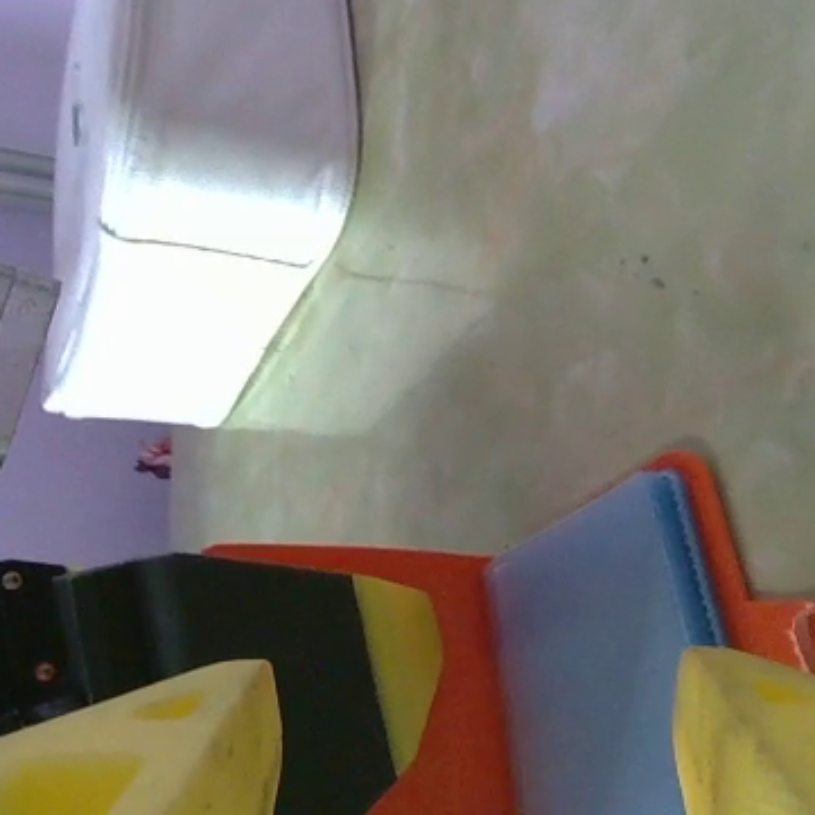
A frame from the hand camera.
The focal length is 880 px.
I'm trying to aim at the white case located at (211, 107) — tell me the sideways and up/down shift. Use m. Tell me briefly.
Translate 0.092 metres left and 0.021 metres up.
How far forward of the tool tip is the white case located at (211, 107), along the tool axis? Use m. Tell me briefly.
Still 0.256 metres.
